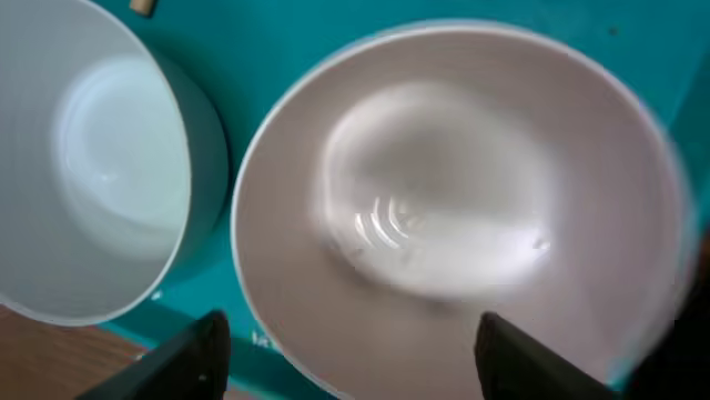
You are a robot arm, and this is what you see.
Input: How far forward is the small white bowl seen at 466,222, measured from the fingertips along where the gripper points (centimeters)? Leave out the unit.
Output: 5.0
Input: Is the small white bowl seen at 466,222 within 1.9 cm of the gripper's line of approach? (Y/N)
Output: N
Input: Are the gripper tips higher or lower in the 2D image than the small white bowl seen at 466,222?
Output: lower
